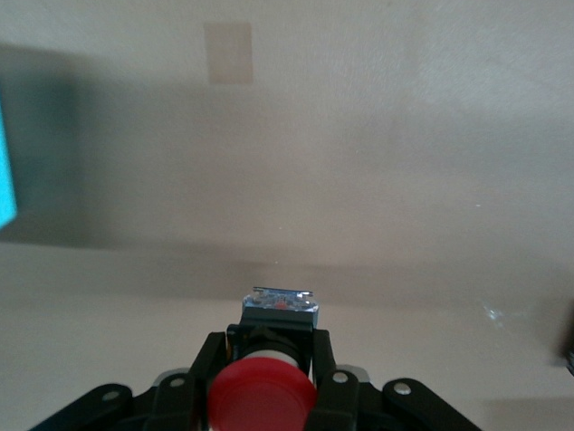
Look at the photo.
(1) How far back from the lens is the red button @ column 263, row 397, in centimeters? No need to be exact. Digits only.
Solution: 11
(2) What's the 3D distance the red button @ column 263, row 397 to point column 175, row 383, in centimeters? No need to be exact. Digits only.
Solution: 3
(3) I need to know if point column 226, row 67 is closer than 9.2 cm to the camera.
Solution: Nope.
